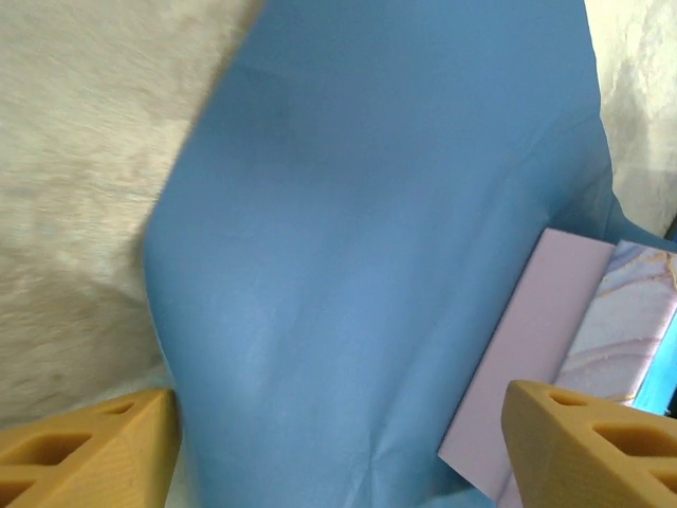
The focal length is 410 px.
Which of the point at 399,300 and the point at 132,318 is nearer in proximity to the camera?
the point at 132,318

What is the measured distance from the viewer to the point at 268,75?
0.341 ft

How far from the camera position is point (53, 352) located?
3.58 inches

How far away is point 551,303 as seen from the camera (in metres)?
0.220

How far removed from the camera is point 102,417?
7.6 centimetres

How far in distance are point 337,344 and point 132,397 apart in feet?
0.262

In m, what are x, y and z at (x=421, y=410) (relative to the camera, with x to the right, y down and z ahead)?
(0.044, 0.080, 0.208)

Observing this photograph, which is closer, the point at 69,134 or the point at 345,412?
the point at 69,134

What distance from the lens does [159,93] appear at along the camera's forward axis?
0.089m

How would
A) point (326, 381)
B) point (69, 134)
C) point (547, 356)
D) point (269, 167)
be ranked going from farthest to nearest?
1. point (547, 356)
2. point (326, 381)
3. point (269, 167)
4. point (69, 134)

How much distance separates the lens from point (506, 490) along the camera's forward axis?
0.205 meters

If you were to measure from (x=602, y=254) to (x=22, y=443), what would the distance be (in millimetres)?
240

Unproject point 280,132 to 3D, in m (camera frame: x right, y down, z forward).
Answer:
(-0.014, -0.032, 0.111)

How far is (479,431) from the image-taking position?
0.224 meters

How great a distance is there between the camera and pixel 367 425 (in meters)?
0.180

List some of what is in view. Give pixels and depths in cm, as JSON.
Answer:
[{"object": "gift box", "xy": [629, 319], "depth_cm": 19.4}]

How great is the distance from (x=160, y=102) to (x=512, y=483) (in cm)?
22.7

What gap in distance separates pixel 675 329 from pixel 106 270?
0.235 m
